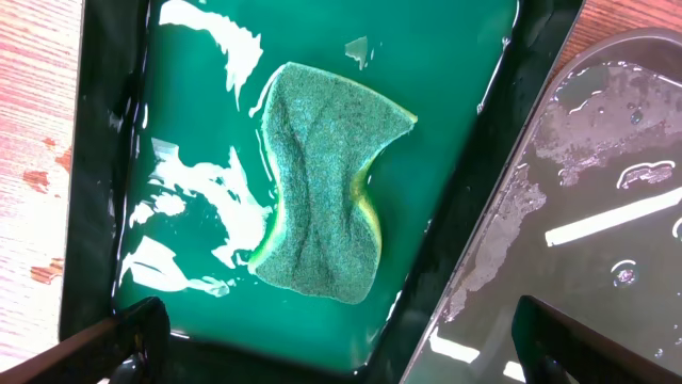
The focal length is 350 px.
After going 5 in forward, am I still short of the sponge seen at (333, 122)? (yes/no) no
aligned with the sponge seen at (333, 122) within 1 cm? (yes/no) no
